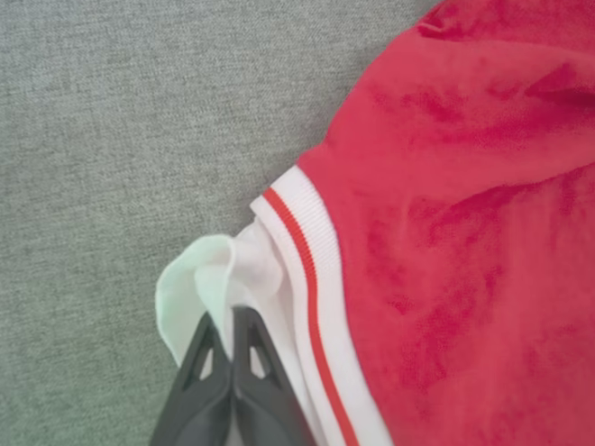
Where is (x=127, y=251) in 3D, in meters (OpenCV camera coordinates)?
(-0.054, 0.009, 0.136)

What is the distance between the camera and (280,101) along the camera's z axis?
0.160 meters

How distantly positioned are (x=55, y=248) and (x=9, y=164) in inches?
1.28

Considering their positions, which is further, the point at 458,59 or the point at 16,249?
the point at 458,59

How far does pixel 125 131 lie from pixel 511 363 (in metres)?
0.154

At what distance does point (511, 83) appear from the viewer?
18.0 cm

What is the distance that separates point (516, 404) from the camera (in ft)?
0.510

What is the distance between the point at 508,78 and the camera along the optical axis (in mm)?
179

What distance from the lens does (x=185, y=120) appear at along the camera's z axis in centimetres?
15.1

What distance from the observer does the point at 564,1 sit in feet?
0.642

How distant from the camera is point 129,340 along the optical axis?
13.1 cm

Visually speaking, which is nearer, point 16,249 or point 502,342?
point 16,249

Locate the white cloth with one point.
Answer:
(206, 277)

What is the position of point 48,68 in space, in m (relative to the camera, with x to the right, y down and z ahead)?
(-0.085, -0.054, 0.145)

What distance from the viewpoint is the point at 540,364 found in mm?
163

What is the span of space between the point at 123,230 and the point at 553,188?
15.9cm
